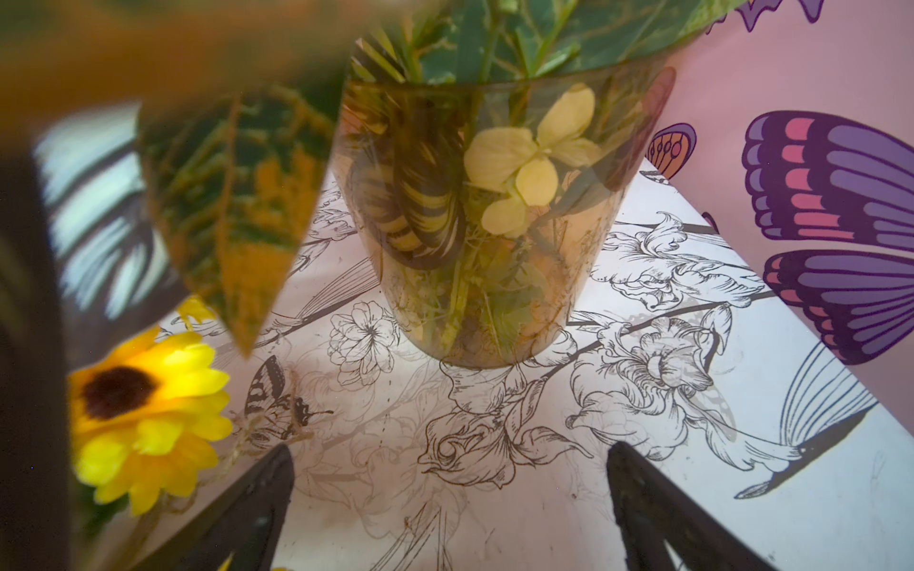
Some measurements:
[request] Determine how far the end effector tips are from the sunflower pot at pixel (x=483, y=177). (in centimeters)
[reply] 8.3 centimeters
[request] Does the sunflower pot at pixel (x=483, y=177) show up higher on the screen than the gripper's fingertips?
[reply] yes
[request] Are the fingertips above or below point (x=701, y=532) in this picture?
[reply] above
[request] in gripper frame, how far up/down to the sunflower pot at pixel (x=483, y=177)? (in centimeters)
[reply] up: 7.0 centimeters
